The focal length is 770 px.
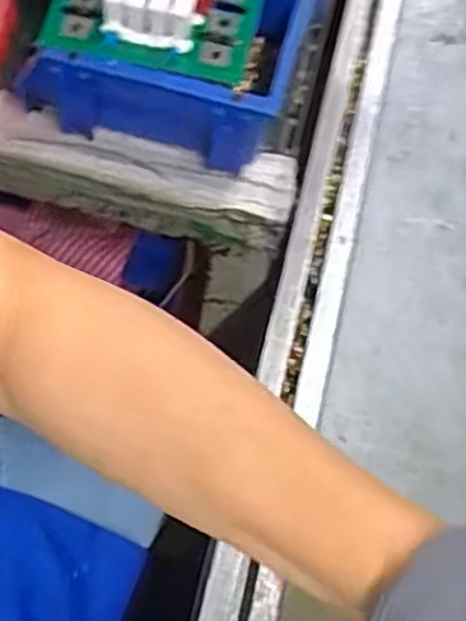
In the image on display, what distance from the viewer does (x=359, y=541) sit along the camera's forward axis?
0.236 meters

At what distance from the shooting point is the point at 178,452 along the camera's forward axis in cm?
27.0

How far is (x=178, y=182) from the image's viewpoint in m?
0.477

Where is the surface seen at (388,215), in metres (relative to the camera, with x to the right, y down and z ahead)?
(0.101, -0.062, 0.518)

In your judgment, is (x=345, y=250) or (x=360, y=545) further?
(x=345, y=250)

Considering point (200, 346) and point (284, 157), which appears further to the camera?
point (284, 157)

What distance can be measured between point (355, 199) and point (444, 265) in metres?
0.072

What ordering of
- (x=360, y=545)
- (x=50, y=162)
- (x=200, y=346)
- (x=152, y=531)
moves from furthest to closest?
1. (x=152, y=531)
2. (x=50, y=162)
3. (x=200, y=346)
4. (x=360, y=545)

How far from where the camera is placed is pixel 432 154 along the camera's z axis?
0.546m

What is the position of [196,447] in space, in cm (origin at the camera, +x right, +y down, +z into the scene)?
(-1.3, 4.8, 26.8)

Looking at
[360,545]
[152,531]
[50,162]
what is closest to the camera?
[360,545]

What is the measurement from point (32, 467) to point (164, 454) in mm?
275

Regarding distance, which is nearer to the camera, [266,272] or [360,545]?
[360,545]

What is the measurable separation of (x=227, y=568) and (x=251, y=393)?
0.506 feet

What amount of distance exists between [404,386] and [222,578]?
0.526 feet

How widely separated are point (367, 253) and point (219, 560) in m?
0.219

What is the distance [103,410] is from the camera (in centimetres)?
28.4

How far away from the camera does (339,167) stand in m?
0.543

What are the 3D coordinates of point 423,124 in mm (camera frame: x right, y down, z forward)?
(133, -131, 559)

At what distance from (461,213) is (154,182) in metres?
0.206

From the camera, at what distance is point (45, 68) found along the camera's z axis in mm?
431

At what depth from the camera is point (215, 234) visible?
1.610ft

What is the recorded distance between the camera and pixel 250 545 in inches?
10.55
